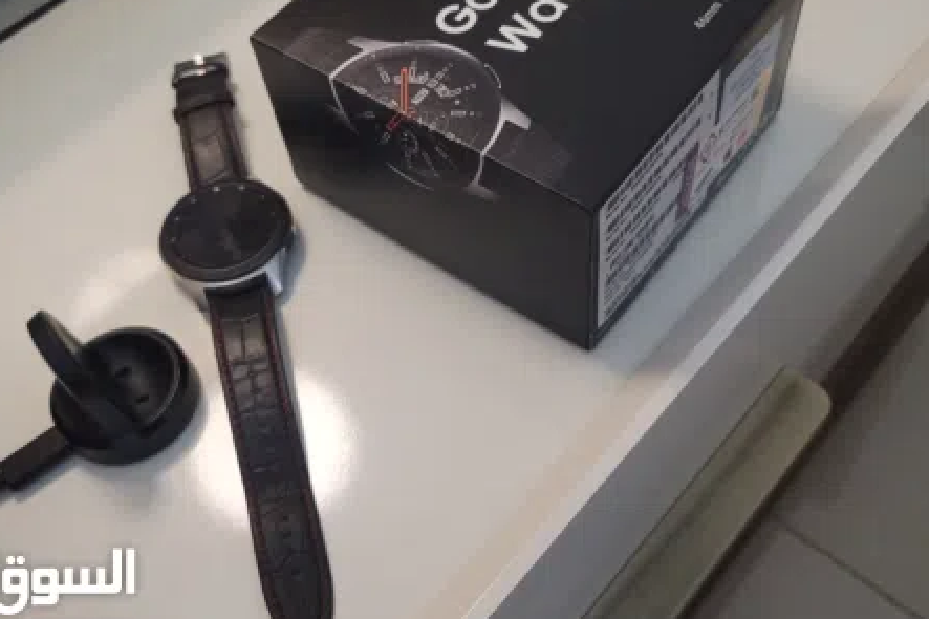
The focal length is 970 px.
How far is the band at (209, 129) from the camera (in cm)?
37.2
